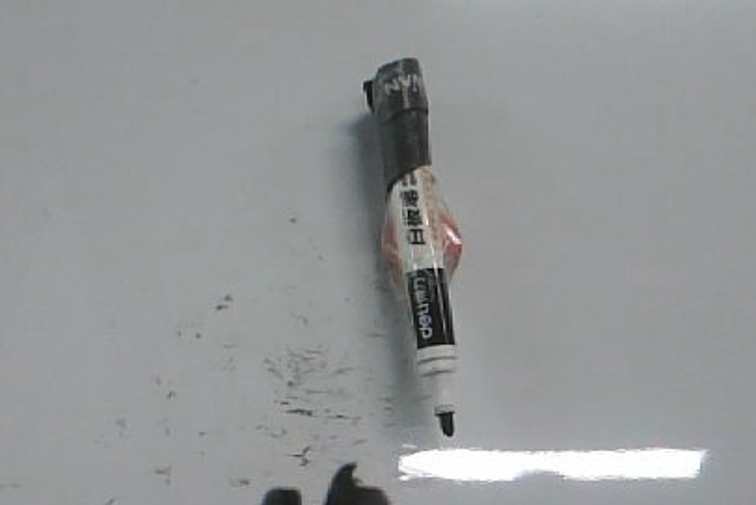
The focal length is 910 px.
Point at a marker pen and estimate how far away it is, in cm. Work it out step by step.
Pixel: (421, 233)
Endpoints: (379, 70), (452, 375)
Size in the image = sqrt((452 - 379)**2 + (375 - 70)**2) = 314 px
Physical size ~ 11.6 cm
Distance = focal length * physical size / size in the image = 910 * 11.6 / 314 = 33.6 cm
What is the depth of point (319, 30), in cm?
36.4
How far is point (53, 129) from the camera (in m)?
0.36
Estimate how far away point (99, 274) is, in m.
0.35
